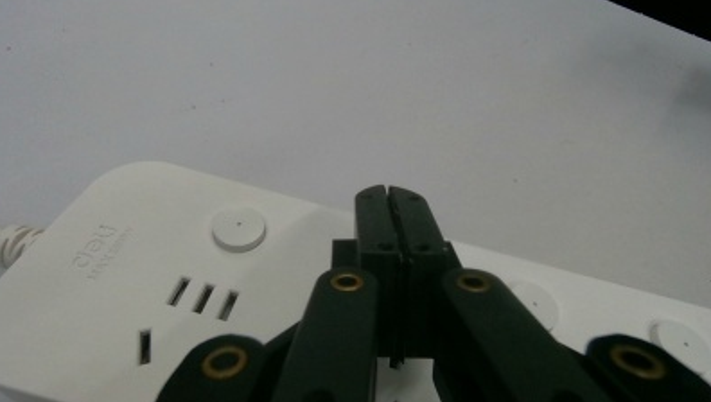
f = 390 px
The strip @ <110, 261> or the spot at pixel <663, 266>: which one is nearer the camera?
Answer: The strip @ <110, 261>, it seems.
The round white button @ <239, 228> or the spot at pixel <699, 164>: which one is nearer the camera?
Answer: The round white button @ <239, 228>, it seems.
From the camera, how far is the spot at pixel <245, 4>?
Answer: Maybe 256 mm.
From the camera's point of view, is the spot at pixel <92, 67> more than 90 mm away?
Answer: Yes
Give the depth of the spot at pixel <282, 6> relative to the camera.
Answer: That's 264 mm.
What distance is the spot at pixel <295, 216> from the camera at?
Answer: About 114 mm.
